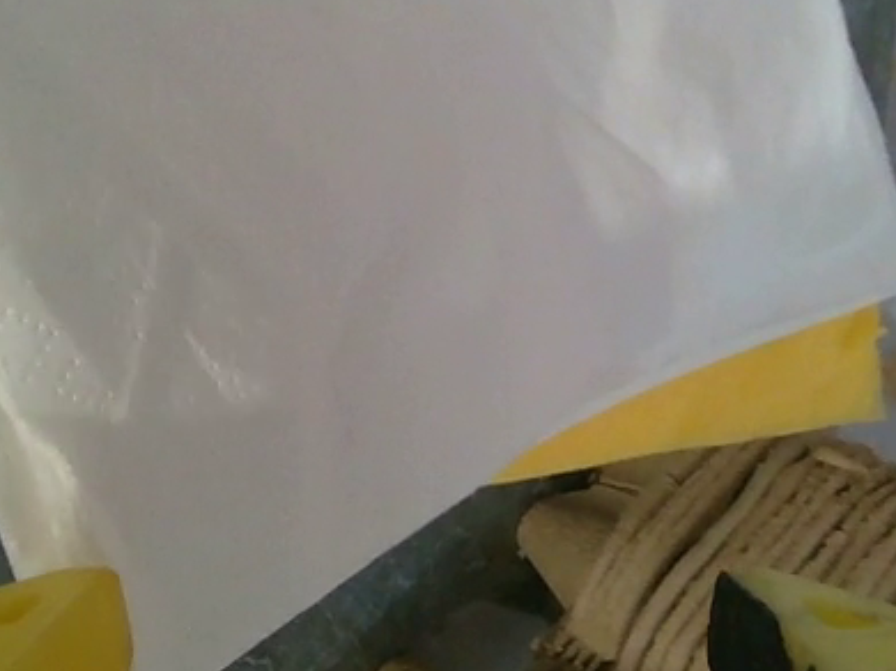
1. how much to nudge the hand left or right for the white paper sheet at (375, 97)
0.005 metres left.
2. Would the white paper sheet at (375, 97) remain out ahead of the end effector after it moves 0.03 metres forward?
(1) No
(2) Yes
2
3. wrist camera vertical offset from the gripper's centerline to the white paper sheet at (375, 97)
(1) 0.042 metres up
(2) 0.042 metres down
1
